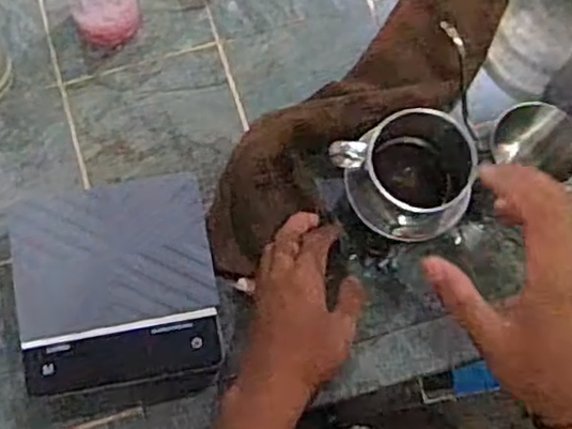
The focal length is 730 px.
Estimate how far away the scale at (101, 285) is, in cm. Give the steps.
Edges: (14, 310), (217, 282)
Physical size ≈ 16.6 cm
Size in the image = √((217 − 14)² + (310 − 282)²) = 205 px
Depth = focal length × physical size ÷ size in the image = 730 × 16.6 ÷ 205 = 59.1 cm
